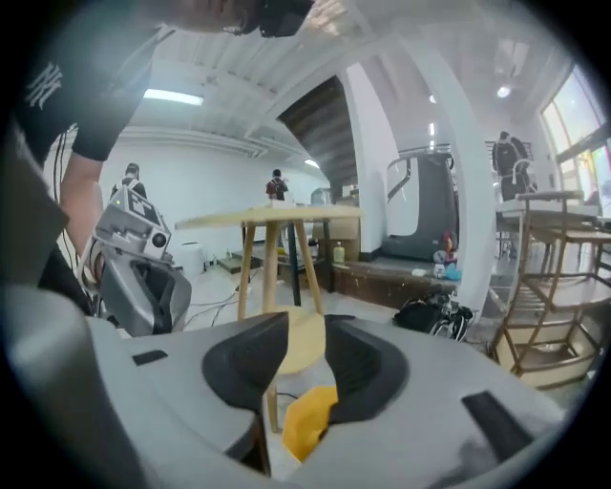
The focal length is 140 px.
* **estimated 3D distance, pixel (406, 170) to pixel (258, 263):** 2.517 metres
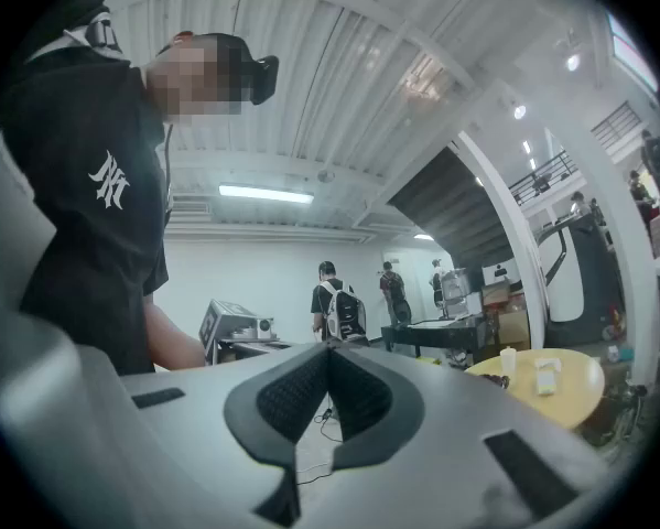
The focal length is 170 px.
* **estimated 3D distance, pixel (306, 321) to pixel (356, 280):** 1.379 metres
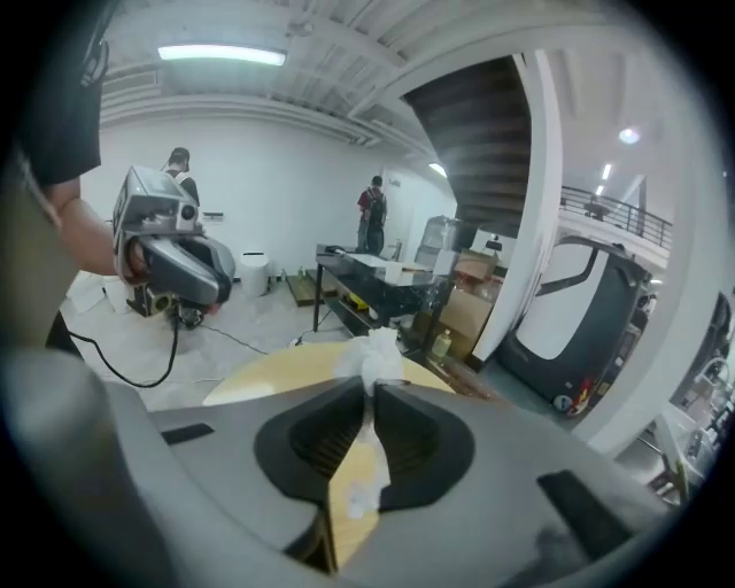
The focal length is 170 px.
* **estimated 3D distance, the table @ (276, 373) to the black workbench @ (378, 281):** 0.525 metres
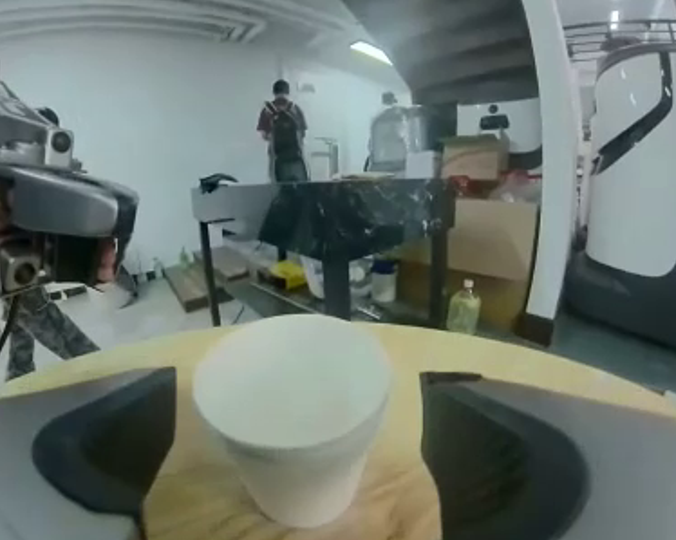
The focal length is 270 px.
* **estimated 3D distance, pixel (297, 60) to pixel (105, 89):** 2.358 metres
